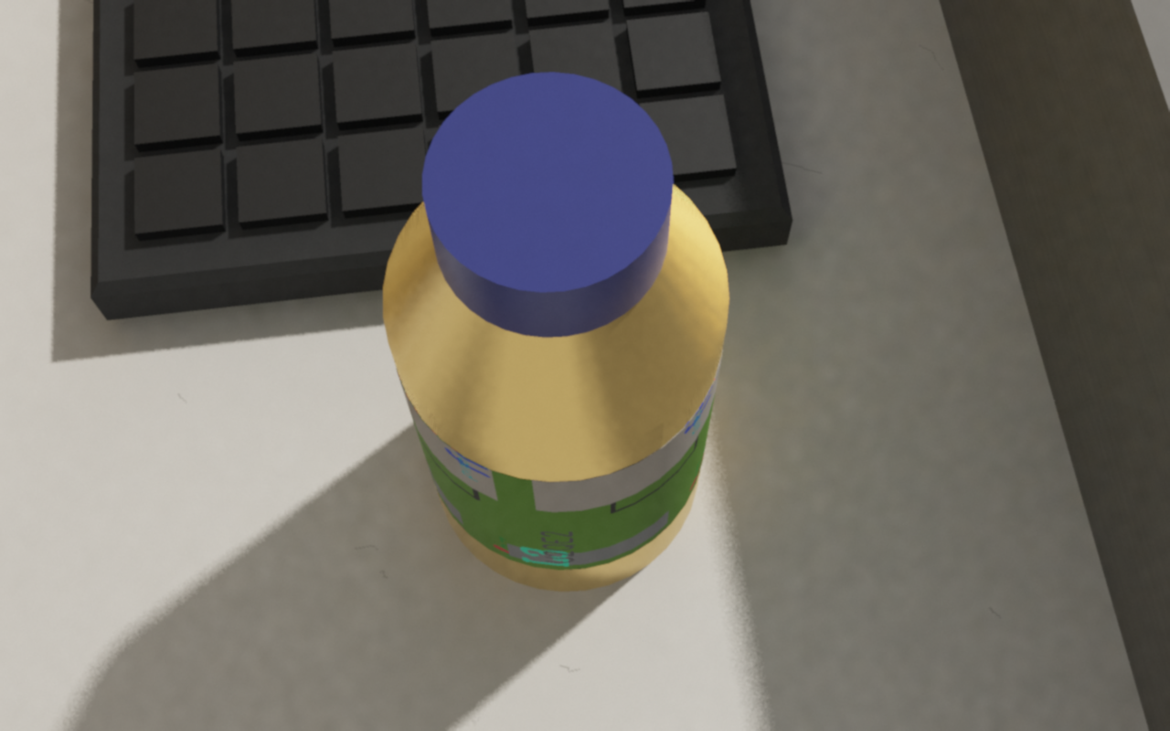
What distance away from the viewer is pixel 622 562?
257 millimetres

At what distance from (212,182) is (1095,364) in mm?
161

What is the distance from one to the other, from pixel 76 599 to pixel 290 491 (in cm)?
4.1

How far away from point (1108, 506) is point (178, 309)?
0.172m

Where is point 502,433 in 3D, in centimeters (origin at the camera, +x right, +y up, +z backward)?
(-1.1, -0.9, -19.9)

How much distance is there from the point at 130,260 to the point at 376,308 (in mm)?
46

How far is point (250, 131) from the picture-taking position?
0.284 metres

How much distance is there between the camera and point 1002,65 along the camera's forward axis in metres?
0.282

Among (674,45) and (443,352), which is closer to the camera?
(443,352)

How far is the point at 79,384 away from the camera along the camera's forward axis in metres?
0.283

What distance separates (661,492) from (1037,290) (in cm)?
9.3

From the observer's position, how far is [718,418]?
0.279m

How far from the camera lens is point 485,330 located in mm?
190

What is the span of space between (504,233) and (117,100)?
14.3 cm

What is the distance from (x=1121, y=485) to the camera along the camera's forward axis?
0.832 feet

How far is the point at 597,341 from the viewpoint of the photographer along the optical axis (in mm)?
189

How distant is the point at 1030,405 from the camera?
0.279 m

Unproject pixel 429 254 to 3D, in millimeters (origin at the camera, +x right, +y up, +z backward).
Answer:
(-20, 14, -196)

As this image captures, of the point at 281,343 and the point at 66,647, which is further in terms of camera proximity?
the point at 281,343

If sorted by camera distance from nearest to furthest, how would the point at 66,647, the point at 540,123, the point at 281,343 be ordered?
1. the point at 540,123
2. the point at 66,647
3. the point at 281,343

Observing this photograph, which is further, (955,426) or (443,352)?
(955,426)

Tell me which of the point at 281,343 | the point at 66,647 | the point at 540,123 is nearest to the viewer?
the point at 540,123

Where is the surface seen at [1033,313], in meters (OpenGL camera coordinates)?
(0.084, 0.010, -0.284)
